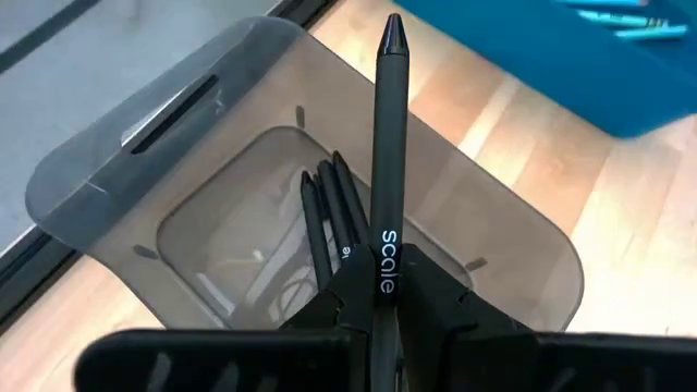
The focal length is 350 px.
[request] please estimate depth for the spot at <246, 216>
(Unit: mm) Leave out the unit.
[reply] 216
[request] In this picture, how far from the camera is the spot at <144, 120>? (Unit: mm) Leave out the unit.
[reply] 221
[request] I need the actual distance from the spot at <210, 70> to the spot at <246, 216>, not the on-screen one. (Unit: mm) Leave out the unit.
[reply] 98
[request] Distance from the spot at <393, 376> to the spot at <639, 173>? (Unit: mm) Leave out the unit.
[reply] 263
